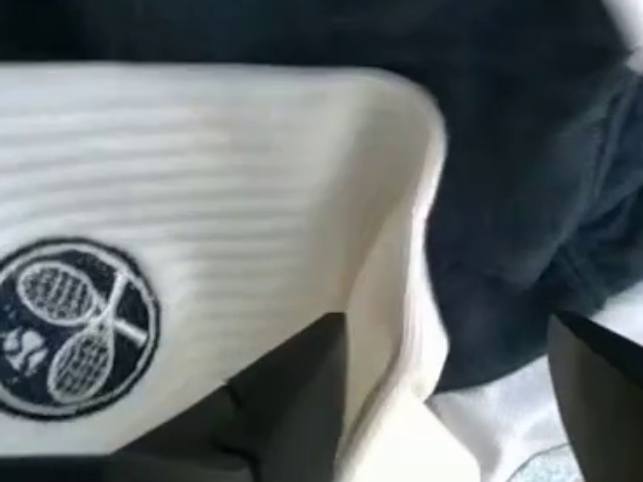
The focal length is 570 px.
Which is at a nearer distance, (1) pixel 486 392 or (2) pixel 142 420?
(2) pixel 142 420

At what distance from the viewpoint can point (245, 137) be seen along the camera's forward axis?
0.120 m

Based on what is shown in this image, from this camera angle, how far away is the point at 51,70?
11.1cm

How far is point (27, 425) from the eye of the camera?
0.127m

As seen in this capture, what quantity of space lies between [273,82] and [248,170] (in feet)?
0.061

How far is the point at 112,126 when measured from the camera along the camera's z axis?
0.115 m

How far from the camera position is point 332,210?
12.7 cm

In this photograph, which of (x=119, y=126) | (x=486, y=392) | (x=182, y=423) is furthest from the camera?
(x=486, y=392)

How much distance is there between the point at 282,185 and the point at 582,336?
68mm

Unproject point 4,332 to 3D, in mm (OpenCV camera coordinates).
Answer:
(-61, 18, 122)

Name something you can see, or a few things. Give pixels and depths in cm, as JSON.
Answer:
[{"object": "round tennis-racket badge", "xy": [67, 327], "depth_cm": 12.5}, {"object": "cream ribbed cuff", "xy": [131, 233], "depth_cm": 12.3}]

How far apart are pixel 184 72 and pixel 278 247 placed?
0.132ft

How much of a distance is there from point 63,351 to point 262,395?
0.068 m

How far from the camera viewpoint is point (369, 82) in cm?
11.7

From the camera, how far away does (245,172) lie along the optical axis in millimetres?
123

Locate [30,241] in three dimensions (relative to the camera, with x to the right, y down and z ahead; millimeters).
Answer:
(-55, 0, 119)

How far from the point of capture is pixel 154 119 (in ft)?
0.381

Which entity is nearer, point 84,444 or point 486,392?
point 84,444
